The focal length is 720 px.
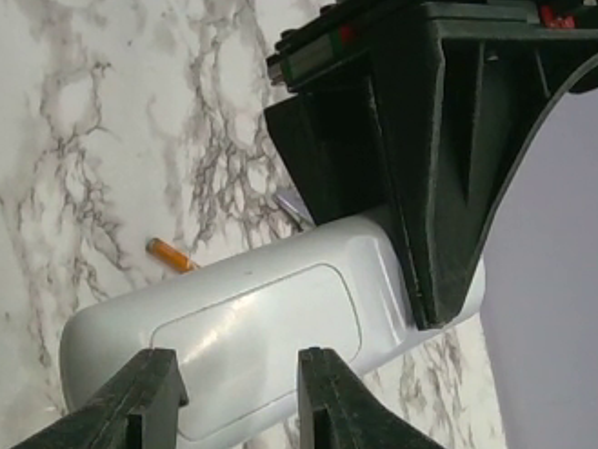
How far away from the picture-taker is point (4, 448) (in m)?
0.331

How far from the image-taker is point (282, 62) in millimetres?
237

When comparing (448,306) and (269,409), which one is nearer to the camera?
(269,409)

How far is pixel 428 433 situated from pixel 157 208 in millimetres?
328

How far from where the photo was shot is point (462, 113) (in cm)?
21.2

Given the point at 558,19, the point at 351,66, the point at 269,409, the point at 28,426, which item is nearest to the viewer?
the point at 269,409

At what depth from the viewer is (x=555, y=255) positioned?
0.767 metres

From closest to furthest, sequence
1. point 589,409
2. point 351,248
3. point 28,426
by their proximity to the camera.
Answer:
1. point 351,248
2. point 28,426
3. point 589,409

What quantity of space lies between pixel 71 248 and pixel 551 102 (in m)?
0.276

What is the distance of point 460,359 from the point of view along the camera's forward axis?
0.725m

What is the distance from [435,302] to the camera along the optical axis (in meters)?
0.200

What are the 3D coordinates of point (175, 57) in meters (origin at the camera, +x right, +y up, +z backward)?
(-0.093, 0.125, -0.541)

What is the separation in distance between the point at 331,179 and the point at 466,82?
0.166ft

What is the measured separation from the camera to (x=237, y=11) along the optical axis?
0.631 metres

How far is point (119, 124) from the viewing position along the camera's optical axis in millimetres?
470

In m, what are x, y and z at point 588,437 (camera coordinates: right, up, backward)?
(0.286, -0.211, -0.704)

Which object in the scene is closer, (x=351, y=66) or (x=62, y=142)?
(x=351, y=66)

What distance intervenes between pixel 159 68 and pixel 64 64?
0.086 meters

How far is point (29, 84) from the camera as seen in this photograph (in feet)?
1.390

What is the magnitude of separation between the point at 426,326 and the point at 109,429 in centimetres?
12.4

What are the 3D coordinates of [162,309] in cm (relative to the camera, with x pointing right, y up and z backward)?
(-3.2, -2.0, -16.4)

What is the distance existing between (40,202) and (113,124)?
0.088 m

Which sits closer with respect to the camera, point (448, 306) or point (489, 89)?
point (448, 306)
